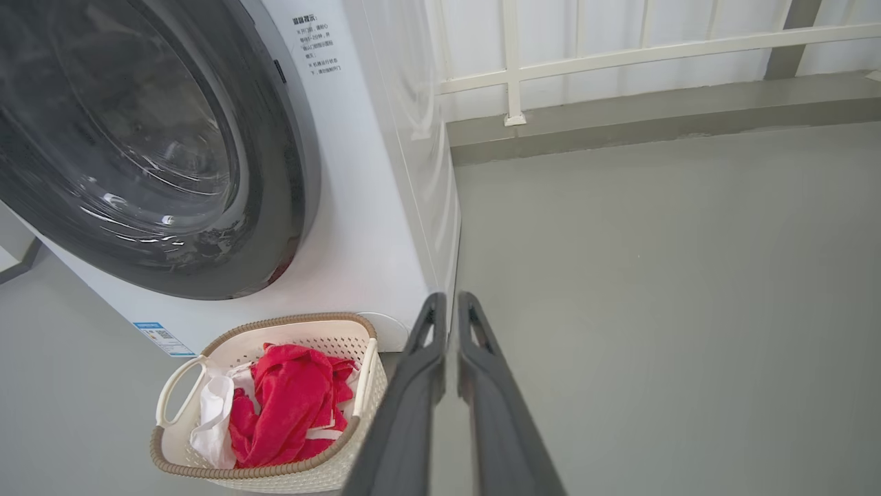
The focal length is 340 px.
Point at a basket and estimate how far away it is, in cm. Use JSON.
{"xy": [334, 333], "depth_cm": 53.2}
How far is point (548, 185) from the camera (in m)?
0.939
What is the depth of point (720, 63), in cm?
107.0
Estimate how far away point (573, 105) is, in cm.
117.9
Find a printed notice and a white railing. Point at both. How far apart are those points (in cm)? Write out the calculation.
Printed notice: pixel (313, 29), depth ≈ 28.8 cm
White railing: pixel (781, 36), depth ≈ 89.4 cm
Offset in the image plane ≈ 115.0 cm
Depth offset = 89.4 − 28.8 = 60.6 cm
Total distance = √(offset in the image plane² + depth offset²) = √(115.0² + 60.6²) = 130.0 cm
